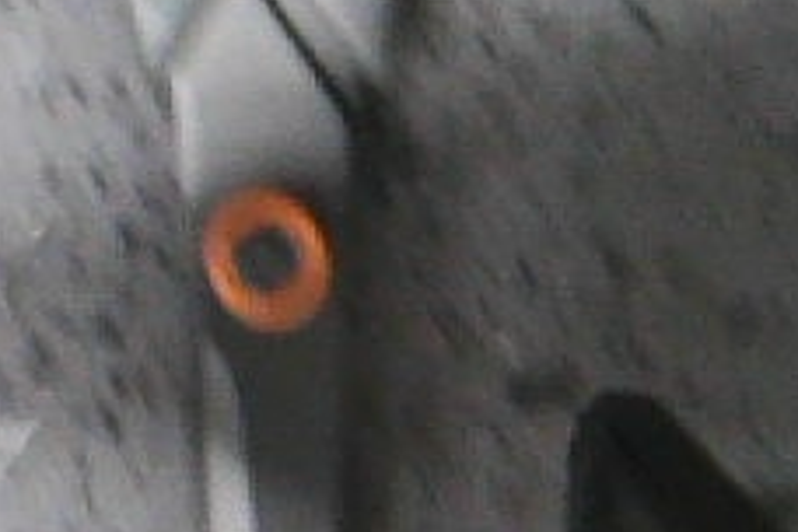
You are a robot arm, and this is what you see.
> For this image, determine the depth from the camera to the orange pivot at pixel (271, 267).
15 centimeters
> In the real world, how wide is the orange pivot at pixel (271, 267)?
1 centimeter
